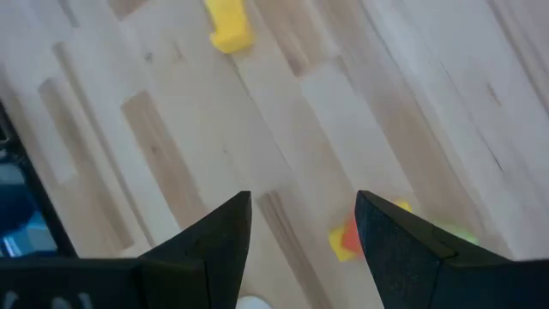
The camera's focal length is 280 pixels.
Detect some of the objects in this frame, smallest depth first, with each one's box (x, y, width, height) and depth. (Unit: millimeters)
- yellow block: [329, 226, 27, 36]; 237 mm
- yellow block: [206, 0, 48, 53]; 240 mm

